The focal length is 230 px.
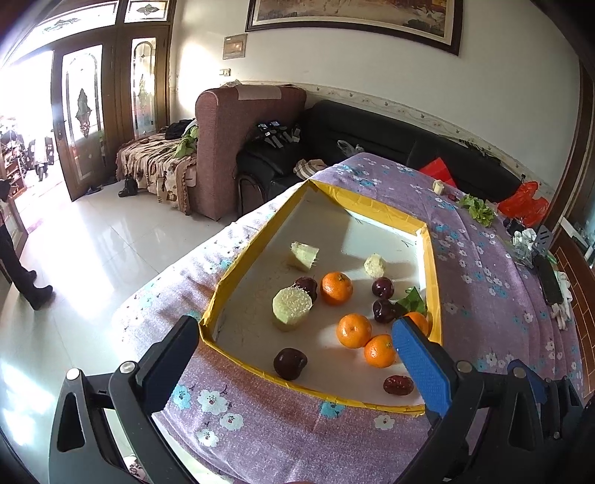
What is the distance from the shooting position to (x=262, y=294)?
10.04 inches

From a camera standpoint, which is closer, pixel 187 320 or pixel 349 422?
pixel 187 320

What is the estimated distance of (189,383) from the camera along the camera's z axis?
0.534 feet

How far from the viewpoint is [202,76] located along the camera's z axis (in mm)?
1970

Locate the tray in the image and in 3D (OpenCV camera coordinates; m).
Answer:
[433,261], at (0.193, 0.015, 0.279)

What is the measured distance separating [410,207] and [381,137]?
117.7cm

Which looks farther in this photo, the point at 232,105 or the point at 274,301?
the point at 232,105

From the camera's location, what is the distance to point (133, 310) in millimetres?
203

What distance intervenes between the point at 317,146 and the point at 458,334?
156.0cm

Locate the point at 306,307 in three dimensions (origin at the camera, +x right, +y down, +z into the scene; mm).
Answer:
(10, 55, 215)

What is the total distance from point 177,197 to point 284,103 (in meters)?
1.058

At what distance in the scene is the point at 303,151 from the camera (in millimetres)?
1485

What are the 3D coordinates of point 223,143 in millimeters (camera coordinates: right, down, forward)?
(-430, -631, 1198)

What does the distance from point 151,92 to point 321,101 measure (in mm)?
2315

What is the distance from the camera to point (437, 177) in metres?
1.020

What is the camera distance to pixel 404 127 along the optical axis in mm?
1324

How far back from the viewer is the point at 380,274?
282mm

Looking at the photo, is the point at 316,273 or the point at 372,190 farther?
the point at 372,190
